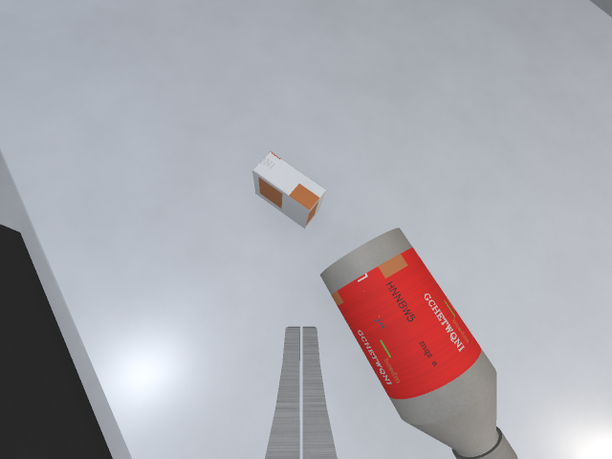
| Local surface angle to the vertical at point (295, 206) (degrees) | 1 |
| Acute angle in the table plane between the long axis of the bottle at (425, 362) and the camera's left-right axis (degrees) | 61 |
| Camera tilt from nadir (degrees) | 21 |
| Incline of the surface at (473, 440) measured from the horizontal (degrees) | 41 |
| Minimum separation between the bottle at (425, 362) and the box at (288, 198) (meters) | 0.041 |
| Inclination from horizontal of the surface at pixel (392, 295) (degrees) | 16 |
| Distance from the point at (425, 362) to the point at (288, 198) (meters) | 0.131 |
